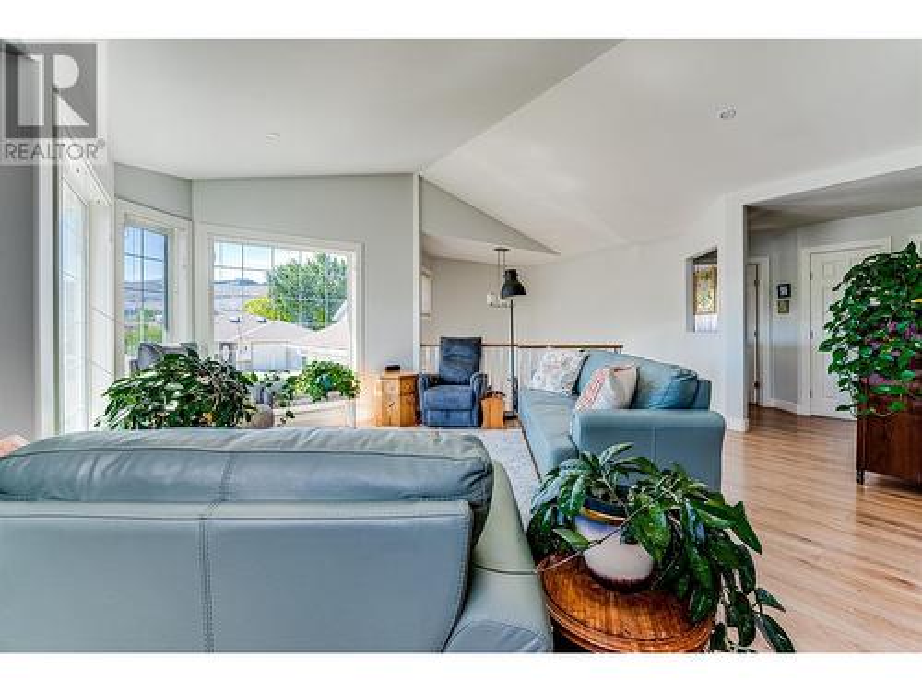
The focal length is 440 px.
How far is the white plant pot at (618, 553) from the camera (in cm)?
86.6
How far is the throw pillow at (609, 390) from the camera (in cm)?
256.6
